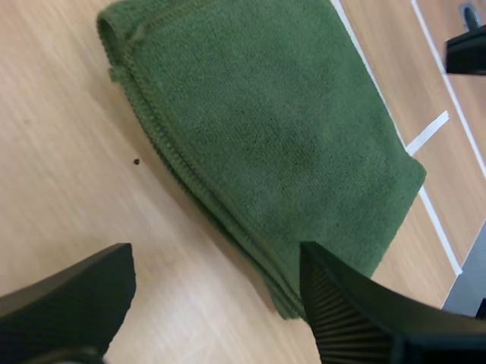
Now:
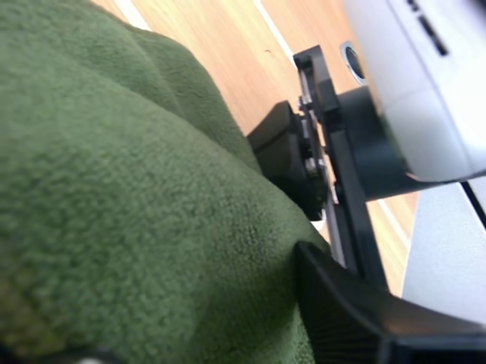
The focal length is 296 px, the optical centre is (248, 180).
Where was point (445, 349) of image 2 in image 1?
on the gripper
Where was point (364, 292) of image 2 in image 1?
on the gripper
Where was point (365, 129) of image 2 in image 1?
out of view
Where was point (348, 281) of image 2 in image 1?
on the gripper
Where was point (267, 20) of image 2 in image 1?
out of view
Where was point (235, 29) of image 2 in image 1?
out of view
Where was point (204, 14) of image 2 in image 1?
out of view
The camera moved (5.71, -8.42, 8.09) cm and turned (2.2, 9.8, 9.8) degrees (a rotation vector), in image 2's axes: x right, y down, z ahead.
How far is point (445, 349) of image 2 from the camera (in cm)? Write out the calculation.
In image 1: it moves with the camera, so can't triangulate
Estimated depth: about 4.7 cm
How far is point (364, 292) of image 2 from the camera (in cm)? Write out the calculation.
In image 1: it moves with the camera, so can't triangulate
Estimated depth: about 7.3 cm
